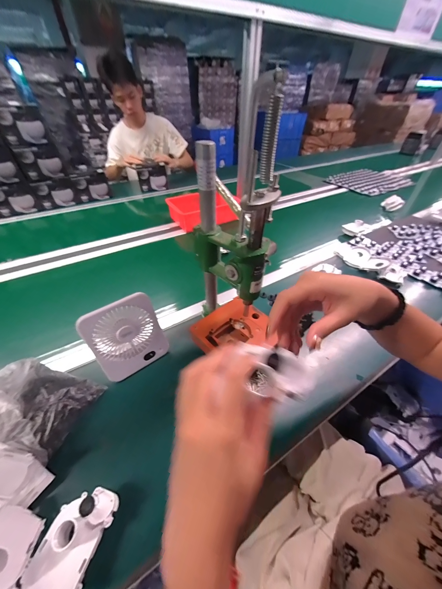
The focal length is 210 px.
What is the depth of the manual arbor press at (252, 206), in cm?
35.4
